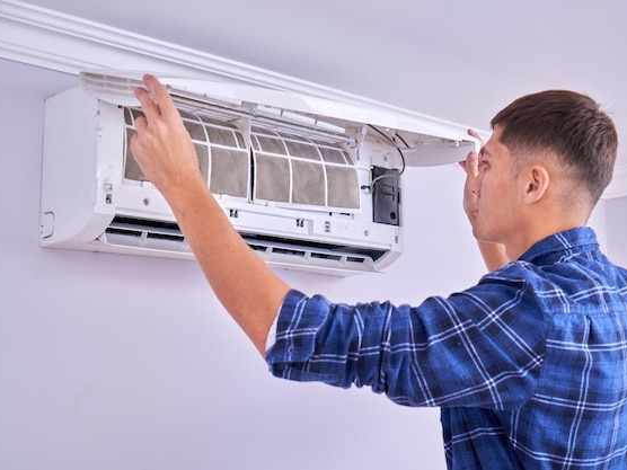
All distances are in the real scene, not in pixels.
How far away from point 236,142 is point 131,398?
0.57 metres

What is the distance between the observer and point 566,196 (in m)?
1.01

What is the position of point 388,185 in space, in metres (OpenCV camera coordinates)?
(0.17, -0.11, 1.74)

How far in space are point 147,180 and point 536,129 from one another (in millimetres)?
712

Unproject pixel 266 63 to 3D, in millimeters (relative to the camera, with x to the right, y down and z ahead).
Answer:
(-108, -398, 1783)

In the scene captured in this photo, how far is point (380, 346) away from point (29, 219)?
0.95m

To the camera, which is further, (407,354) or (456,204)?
(456,204)

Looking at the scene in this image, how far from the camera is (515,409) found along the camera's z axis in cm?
87

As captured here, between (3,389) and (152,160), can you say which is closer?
(152,160)

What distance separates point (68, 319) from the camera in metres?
1.53

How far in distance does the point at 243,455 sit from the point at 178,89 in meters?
0.87

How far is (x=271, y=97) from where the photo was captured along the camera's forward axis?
133 cm

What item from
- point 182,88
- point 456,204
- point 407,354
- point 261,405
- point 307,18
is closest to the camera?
point 407,354

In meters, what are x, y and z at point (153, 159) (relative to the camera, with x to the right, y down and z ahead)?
(-0.19, -0.09, 0.93)

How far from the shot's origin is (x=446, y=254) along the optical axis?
2225 mm

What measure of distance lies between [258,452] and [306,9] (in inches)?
38.6

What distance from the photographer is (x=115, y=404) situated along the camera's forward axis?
5.13 feet

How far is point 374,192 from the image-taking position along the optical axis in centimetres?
171

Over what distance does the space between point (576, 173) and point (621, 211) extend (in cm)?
200

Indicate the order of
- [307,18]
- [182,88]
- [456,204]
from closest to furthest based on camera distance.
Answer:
1. [182,88]
2. [307,18]
3. [456,204]

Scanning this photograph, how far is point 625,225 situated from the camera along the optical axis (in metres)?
2.84

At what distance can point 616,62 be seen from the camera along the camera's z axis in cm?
180

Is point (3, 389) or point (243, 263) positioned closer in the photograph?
point (243, 263)
